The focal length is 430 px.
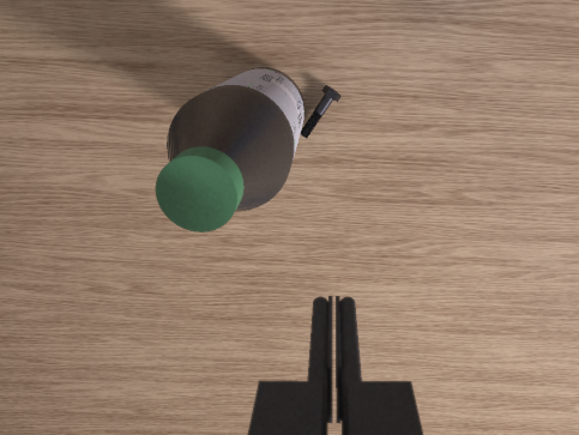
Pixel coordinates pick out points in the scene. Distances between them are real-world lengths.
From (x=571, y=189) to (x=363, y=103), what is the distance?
188mm

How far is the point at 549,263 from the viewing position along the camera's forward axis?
14.40 inches

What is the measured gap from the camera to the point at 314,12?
0.30 m

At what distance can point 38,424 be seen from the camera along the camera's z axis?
1.622 feet

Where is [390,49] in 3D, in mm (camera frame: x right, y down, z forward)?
(74, -122, 310)

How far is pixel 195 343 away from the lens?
432 millimetres

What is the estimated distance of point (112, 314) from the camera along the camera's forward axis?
1.397ft

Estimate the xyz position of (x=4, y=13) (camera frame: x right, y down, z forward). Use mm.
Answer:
(-201, -144, 325)

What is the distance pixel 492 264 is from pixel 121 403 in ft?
1.33

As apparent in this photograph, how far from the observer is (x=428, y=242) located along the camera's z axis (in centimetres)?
36.8

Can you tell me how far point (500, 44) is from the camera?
0.30 metres

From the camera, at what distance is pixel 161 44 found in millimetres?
324
